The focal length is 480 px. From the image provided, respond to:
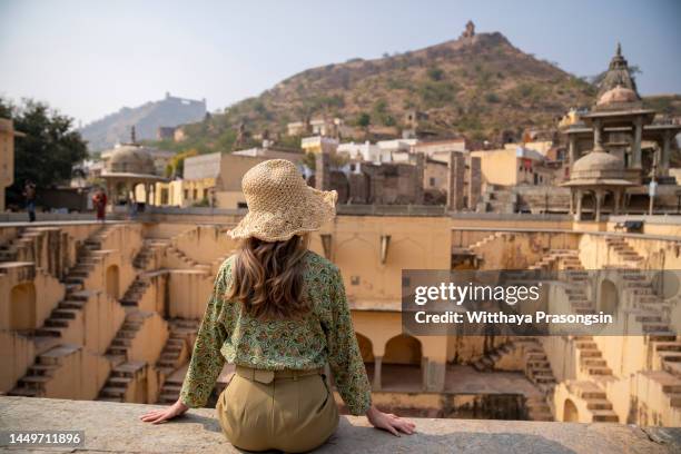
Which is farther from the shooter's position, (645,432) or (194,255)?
(194,255)

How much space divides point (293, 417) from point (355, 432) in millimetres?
568

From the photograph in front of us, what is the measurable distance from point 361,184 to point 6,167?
19.7 metres

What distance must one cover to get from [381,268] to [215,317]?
14.0 meters

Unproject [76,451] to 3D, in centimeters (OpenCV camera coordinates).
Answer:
(-143, 122, 262)

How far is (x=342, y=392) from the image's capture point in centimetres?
292

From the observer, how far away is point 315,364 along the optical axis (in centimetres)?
268

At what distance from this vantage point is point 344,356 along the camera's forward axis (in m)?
2.92

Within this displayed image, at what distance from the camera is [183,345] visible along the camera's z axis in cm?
1706

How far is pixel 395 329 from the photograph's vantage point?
1588 cm

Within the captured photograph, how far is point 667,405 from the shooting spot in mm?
8781

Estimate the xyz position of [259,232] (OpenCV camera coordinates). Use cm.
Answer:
(-43, 3, 260)

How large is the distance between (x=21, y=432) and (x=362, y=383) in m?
1.99

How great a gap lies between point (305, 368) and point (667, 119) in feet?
105

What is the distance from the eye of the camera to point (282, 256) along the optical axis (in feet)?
8.69

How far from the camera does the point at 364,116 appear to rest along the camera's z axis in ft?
249

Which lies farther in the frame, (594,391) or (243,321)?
(594,391)

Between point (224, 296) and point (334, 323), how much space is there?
0.66m

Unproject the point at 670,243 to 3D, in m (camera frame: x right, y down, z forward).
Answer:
(8.52, 0.42, 12.45)

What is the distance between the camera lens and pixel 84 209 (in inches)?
1034

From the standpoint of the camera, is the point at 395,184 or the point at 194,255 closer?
the point at 194,255

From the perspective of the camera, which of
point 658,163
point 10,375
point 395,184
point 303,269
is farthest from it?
point 395,184

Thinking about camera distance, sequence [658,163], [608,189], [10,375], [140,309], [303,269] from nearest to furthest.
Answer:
[303,269], [10,375], [140,309], [608,189], [658,163]
